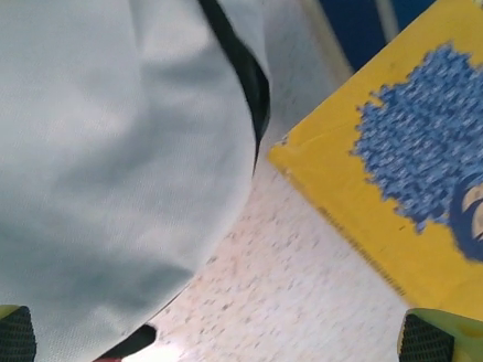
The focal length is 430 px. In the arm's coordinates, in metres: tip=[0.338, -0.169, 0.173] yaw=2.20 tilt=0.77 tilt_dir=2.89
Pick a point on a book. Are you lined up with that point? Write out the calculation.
Book: pixel (426, 158)
Going straight down, the gripper lands at: (54, 246)
Offset right in the image ≈ 0.166 m
Offset up in the image ≈ 0.040 m
Image right, in the arm's axes = (cos(yaw), sin(yaw)) = (cos(2.20), sin(2.20)) = (-0.589, 0.808)
Image up, in the arm's axes = (-sin(yaw), cos(yaw)) = (-0.808, -0.589)
Move = offset right * image right + offset up * image up = 0.166 * (-0.589, 0.808) + 0.040 * (-0.808, -0.589) = (-0.130, 0.111) m
New position = tip + move = (0.338, -0.169) + (-0.130, 0.111) = (0.208, -0.058) m
Length of the move = sqrt((-0.130)^2 + 0.111^2) = 0.171 m
Lined up (within 0.02 m)? 0.171 >= 0.02, so no
